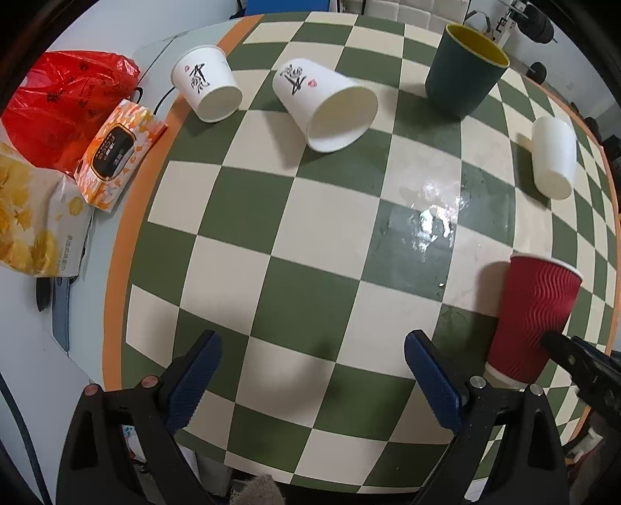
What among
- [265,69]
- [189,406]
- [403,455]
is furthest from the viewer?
[265,69]

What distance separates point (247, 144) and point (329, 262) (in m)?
0.149

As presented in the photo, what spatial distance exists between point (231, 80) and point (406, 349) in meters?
0.282

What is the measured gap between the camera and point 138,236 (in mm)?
223

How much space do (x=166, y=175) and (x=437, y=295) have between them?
0.314m

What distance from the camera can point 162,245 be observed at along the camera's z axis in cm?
21.9

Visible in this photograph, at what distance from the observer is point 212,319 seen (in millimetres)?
209

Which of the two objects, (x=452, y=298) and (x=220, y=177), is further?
(x=220, y=177)

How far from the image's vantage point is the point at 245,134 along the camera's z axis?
22.1cm

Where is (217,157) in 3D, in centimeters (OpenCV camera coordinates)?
(-10.1, -11.3, 22.2)

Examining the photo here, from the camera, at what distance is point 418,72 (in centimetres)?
21.3

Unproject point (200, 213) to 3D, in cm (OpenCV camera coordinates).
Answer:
(-11.3, -5.1, 21.8)

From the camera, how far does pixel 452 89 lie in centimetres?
15.9

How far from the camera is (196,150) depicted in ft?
0.738

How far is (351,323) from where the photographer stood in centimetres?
19.9

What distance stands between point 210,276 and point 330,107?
0.202m

